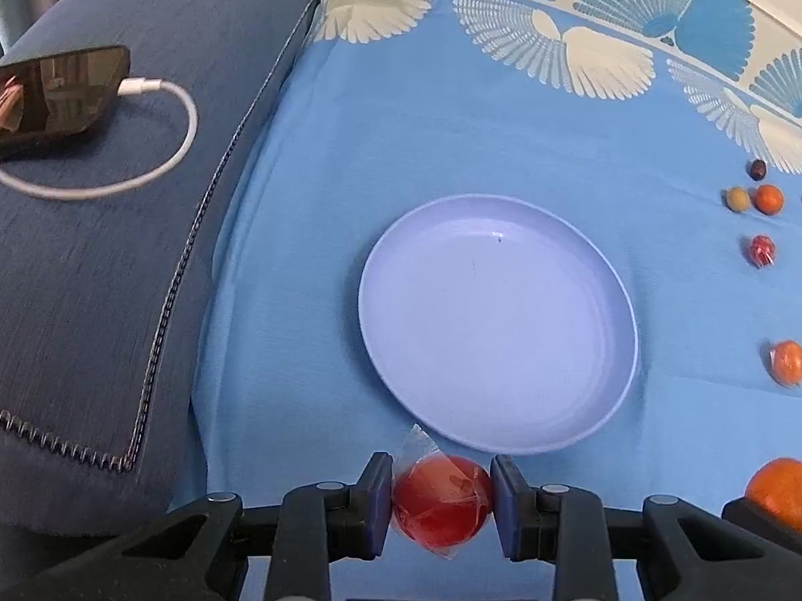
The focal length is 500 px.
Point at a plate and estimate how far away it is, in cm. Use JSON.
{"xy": [498, 325], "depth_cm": 34.4}
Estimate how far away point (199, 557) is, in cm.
6.9
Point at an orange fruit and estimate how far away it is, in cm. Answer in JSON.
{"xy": [784, 487], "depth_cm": 15.4}
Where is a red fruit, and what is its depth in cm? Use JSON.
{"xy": [443, 499], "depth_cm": 13.4}
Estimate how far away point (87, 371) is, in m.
0.19
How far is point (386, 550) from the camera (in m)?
0.27
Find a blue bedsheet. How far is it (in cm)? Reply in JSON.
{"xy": [401, 120], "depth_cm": 42.1}
